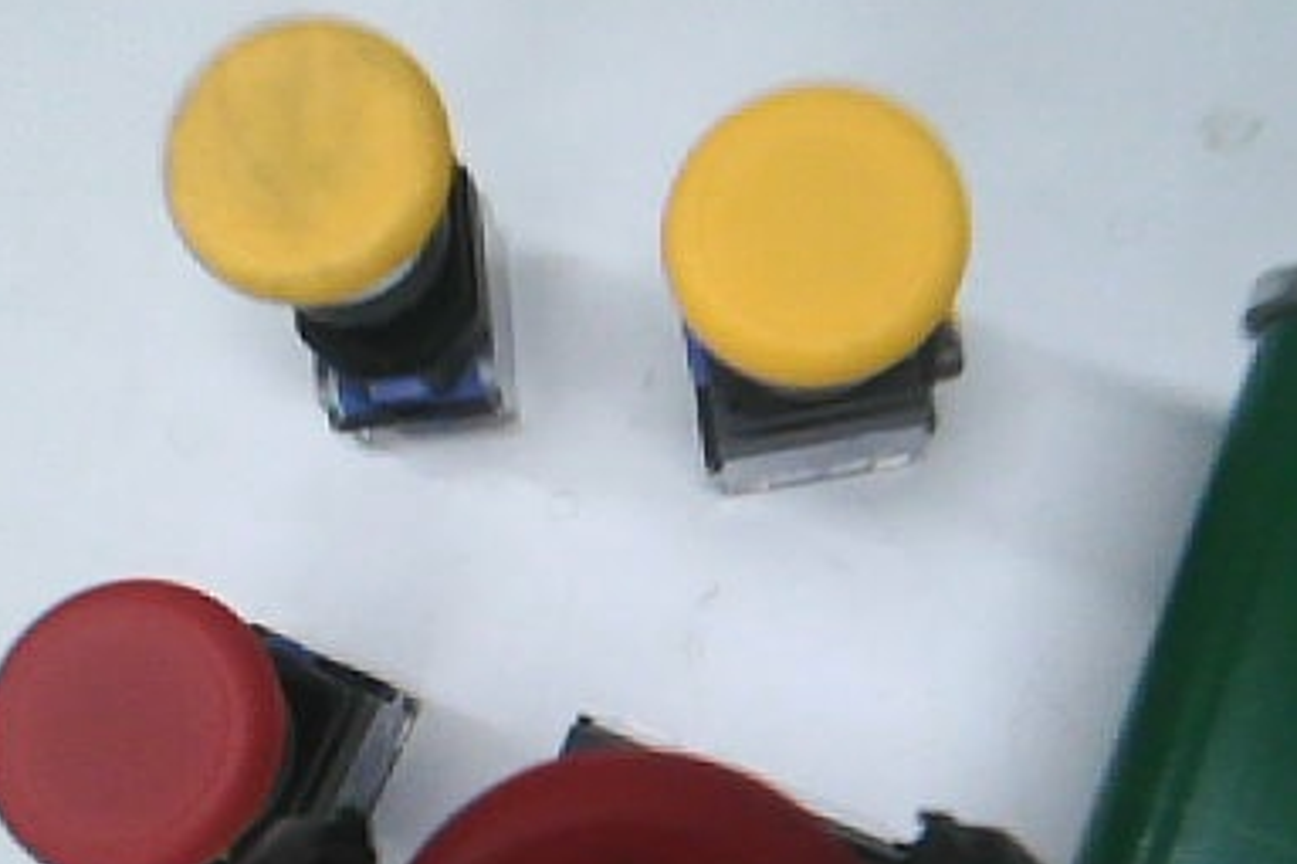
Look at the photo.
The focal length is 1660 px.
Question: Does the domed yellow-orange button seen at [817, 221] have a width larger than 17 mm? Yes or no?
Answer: yes

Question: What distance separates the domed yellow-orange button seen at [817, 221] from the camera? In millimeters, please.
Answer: about 208 mm

